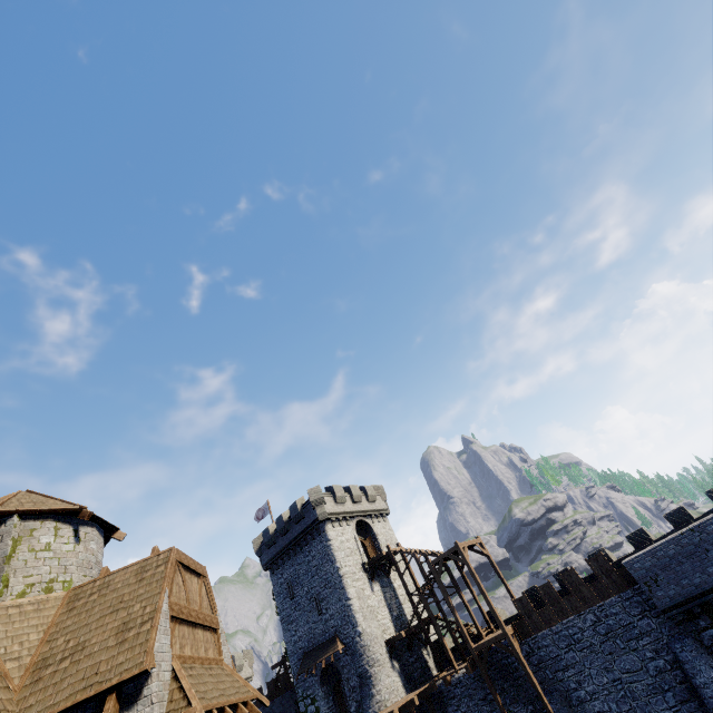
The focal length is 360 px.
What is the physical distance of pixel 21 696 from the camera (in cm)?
798

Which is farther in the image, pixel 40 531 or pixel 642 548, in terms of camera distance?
pixel 642 548

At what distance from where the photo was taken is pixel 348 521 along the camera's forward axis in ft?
118

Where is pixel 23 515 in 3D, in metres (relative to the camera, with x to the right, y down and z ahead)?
(-10.82, 5.17, 11.60)

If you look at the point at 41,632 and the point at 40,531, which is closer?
the point at 41,632

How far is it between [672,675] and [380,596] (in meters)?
20.2

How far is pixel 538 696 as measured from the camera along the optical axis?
22938mm

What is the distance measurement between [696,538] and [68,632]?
1123 inches

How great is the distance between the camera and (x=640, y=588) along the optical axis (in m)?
21.1

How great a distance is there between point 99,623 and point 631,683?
27572 mm

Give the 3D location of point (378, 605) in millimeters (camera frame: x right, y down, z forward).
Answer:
(1908, 21870, 31312)

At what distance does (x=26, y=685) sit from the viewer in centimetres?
822

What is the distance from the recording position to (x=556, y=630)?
76.1 feet

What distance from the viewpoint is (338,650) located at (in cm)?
2873

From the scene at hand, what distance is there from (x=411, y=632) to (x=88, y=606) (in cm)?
2683

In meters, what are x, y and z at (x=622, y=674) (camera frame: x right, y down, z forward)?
(15.42, 18.46, 20.69)

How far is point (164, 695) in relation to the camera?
818 centimetres

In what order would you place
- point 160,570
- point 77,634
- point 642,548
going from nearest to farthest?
1. point 77,634
2. point 160,570
3. point 642,548

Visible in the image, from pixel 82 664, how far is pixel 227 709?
3.84 metres

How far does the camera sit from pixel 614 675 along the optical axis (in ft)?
68.5

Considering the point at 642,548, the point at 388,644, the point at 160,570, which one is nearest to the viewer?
the point at 160,570

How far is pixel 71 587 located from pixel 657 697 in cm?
2918

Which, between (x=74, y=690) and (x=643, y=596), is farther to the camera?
(x=643, y=596)
